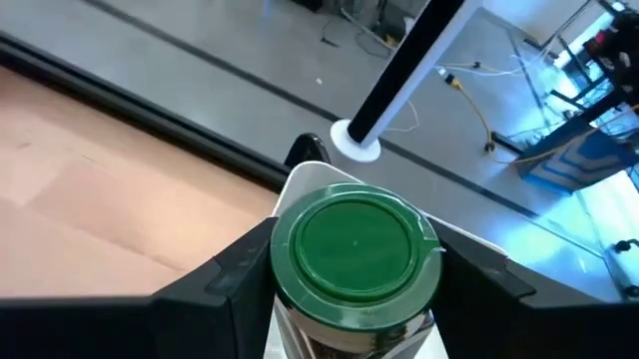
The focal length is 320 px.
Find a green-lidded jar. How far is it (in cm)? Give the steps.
Location: (355, 253)
Endpoints: (277, 279), (440, 258)
Span in the image = sqrt((440 - 277)^2 + (279 - 258)^2) = 164 px
True span: about 4.0 cm
Depth = focal length * true span / span in the image = 320 * 4.0 / 164 = 7.8 cm
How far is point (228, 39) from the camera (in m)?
1.89
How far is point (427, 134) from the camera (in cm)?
213.6
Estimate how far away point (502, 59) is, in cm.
357.6
